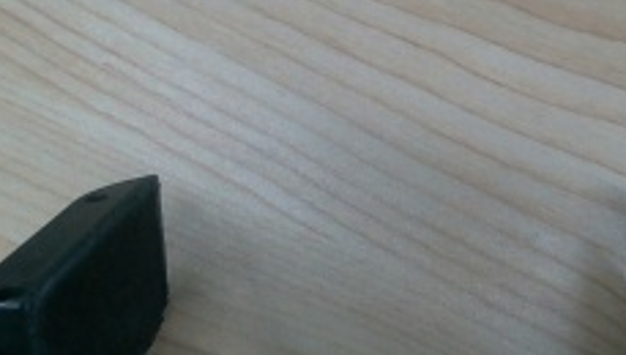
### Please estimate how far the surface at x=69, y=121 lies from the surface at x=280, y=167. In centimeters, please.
about 4.5 centimetres

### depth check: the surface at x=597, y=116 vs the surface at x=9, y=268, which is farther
the surface at x=597, y=116

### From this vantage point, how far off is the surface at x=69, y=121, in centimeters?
about 12.3 centimetres

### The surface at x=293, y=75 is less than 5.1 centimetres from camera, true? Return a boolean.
false

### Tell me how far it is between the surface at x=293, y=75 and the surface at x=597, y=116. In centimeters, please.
about 6.2 centimetres

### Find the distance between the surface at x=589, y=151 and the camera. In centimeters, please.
about 11.3 centimetres

